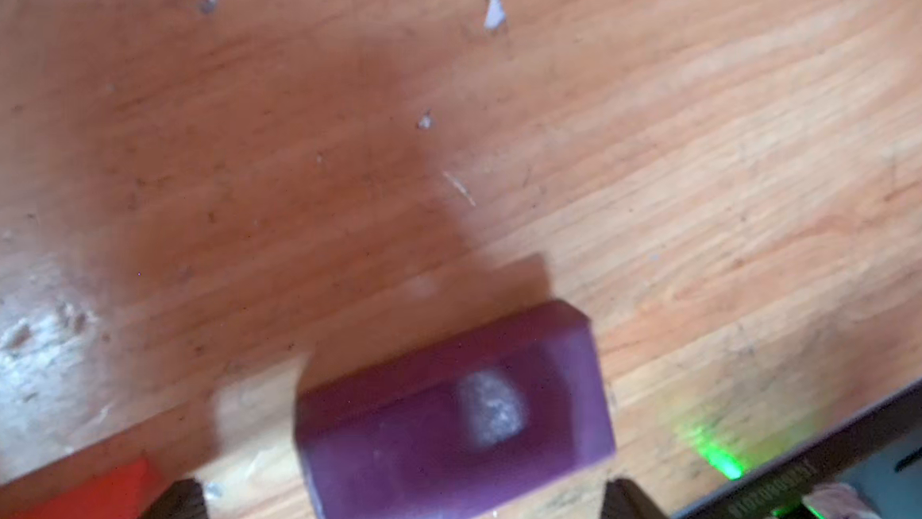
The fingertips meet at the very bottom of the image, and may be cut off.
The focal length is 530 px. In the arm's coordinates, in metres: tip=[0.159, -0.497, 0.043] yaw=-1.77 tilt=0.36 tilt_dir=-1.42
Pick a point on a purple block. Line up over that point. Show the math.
Purple block: pixel (452, 428)
Spot straight below the gripper: (392, 484)
Gap right in the picture ≈ 0.012 m
Gap up in the picture ≈ 0.008 m
Picture right, in the arm's axes = (cos(yaw), sin(yaw)) = (cos(-1.77), sin(-1.77)) = (-0.198, -0.980)
Picture up, in the arm's axes = (-sin(yaw), cos(yaw)) = (0.980, -0.198)
Move = gap right × picture right + gap up × picture up = 0.012 × (-0.198, -0.980) + 0.008 × (0.980, -0.198) = (0.005, -0.013) m
Target = tip + move = (0.159, -0.497) + (0.005, -0.013) = (0.164, -0.510) m
Distance to move = √(0.005² + (-0.013)²) = 0.014 m
Lined up to begin with (within 0.02 m)? 0.014 < 0.02, so yes
